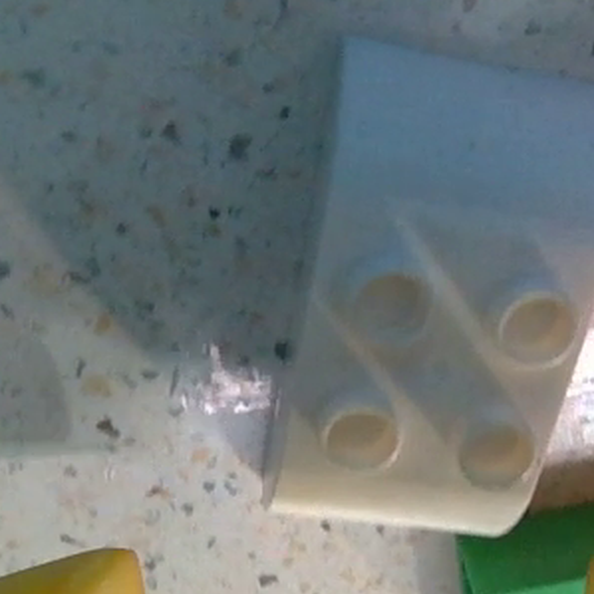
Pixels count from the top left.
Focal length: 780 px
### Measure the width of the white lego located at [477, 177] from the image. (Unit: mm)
~30 millimetres.

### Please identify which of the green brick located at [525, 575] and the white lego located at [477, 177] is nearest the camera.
The white lego.

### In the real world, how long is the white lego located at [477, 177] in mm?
~56 millimetres.

